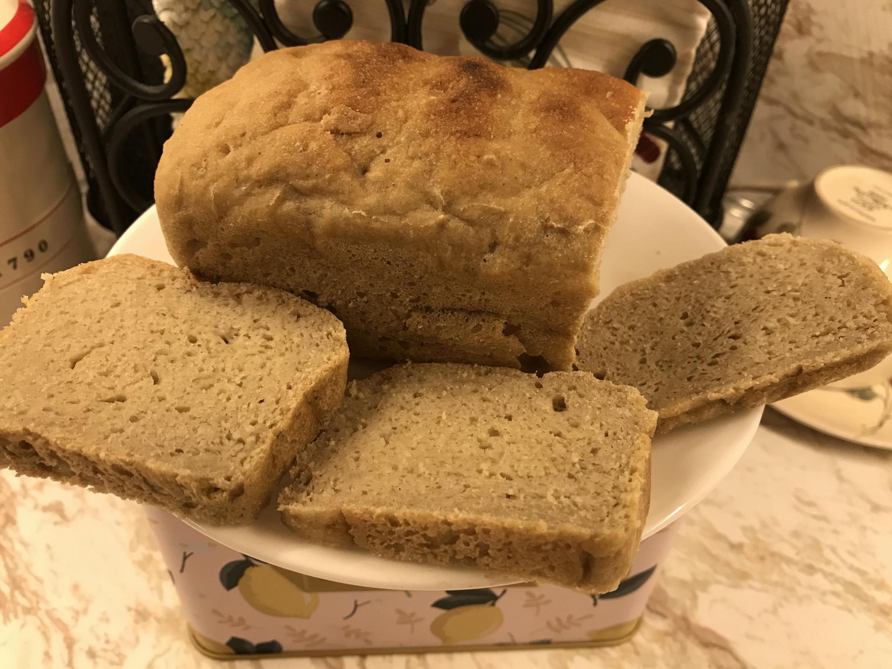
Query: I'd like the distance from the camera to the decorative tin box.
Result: The camera is 42.1 cm from the decorative tin box.
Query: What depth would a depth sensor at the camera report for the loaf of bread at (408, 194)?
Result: It's 36.9 cm away.
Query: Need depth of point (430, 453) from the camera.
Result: The depth is 37.4 cm.
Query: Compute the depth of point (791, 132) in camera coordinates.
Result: 61.1 cm, roughly.
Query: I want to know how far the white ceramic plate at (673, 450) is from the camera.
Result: Its depth is about 38.7 cm.
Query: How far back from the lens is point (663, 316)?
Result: Roughly 43.1 cm.
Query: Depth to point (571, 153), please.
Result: Roughly 37.4 cm from the viewpoint.
